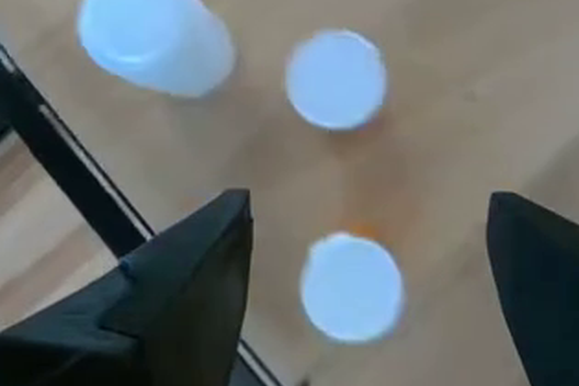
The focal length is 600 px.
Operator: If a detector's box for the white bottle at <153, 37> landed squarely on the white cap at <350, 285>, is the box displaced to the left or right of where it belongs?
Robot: right
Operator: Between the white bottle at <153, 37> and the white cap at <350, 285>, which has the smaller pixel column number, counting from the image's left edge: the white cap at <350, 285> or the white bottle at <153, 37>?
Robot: the white bottle
